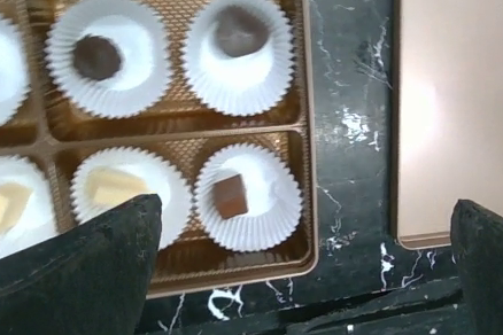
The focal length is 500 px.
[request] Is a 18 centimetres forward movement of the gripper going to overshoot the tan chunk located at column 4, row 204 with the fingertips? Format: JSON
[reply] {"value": true}
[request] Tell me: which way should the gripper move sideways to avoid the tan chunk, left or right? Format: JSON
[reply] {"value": "right"}
